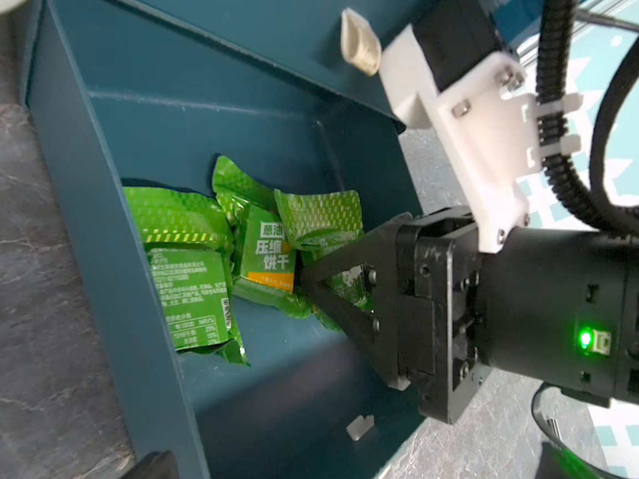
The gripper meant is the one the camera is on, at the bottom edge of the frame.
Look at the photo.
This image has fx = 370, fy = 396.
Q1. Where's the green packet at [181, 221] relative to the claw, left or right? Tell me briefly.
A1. The green packet at [181, 221] lies to the gripper's left.

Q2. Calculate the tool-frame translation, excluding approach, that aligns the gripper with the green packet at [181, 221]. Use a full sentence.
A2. It's 79 mm to the left and 27 mm up in the gripper's frame.

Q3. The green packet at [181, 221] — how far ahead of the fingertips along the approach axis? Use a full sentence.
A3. Projected onto the approach axis, the distance from the fingertips to the green packet at [181, 221] comes to 102 mm.

